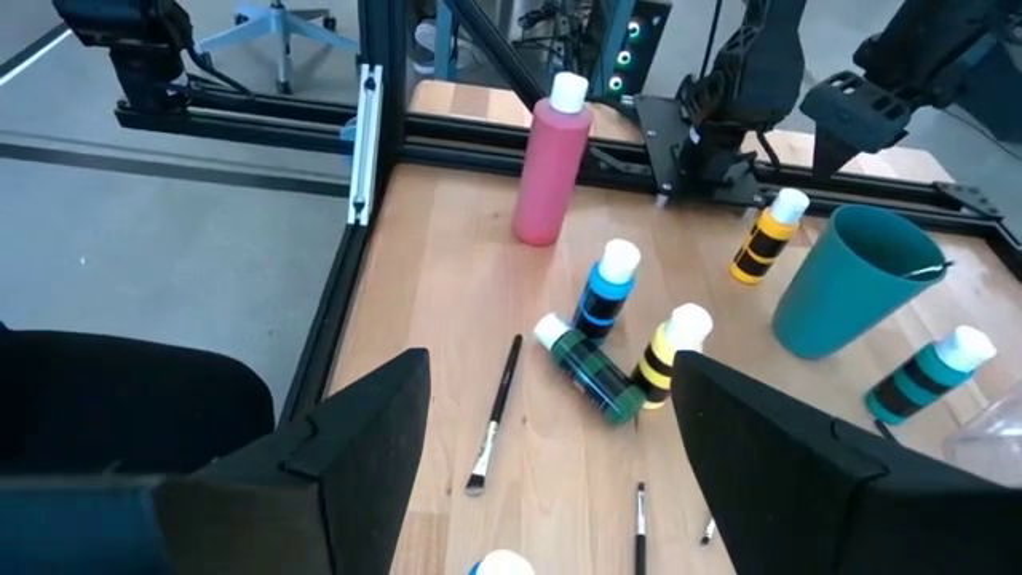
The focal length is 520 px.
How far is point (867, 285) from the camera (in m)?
0.38
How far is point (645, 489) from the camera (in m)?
0.37
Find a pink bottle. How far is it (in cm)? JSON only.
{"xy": [562, 117], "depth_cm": 41.9}
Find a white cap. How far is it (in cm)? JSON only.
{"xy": [966, 348], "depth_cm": 36.8}
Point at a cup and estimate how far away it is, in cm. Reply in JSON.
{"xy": [850, 286], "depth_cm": 39.1}
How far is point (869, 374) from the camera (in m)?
0.47
